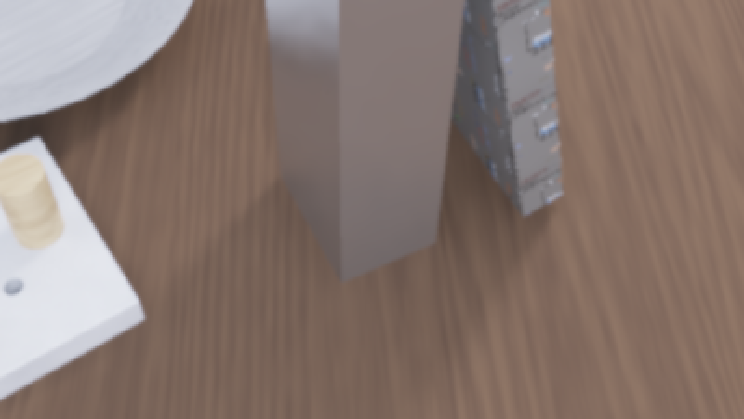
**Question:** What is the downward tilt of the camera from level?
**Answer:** 55°.

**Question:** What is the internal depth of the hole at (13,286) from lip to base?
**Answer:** 0.3 in.

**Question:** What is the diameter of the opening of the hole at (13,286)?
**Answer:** 0.3 in.

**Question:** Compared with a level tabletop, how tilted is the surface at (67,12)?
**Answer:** 0°.

